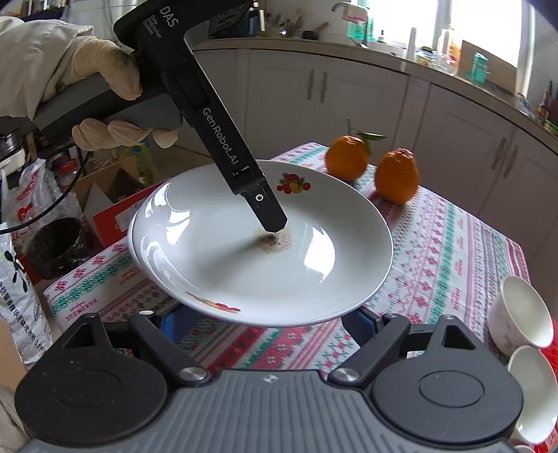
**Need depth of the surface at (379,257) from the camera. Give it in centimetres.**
Approximately 14.6cm.

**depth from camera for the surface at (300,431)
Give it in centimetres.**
Depth: 3.8cm.

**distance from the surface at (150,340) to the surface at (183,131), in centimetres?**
174.2cm

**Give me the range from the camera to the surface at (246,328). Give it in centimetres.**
Estimated at 21.8cm.

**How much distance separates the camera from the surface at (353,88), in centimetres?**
The surface at (353,88) sits about 88.6cm away.

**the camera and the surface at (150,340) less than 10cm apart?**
Yes

